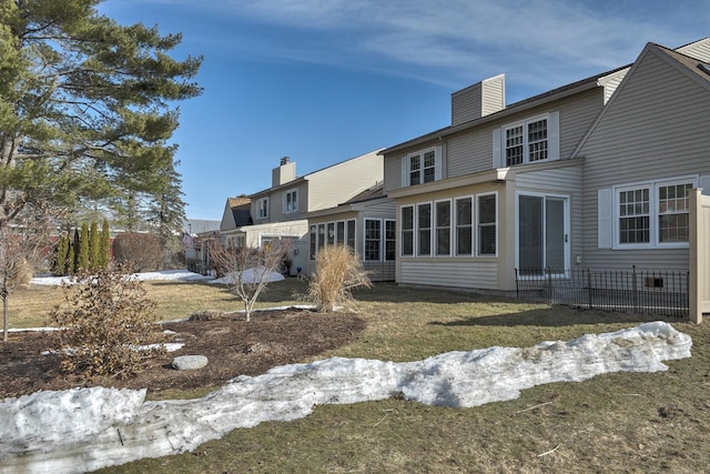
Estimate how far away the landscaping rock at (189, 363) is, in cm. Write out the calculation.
Opposite edges: (171, 363), (208, 361)
True size ≈ 41.5 cm
Apparent size = √((208 - 171)² + (363 - 361)²) = 37 px
Focal length ≈ 490 px
Distance from the camera = focal length · true size / apparent size = 490 · 41.5 / 37 = 549.6 cm
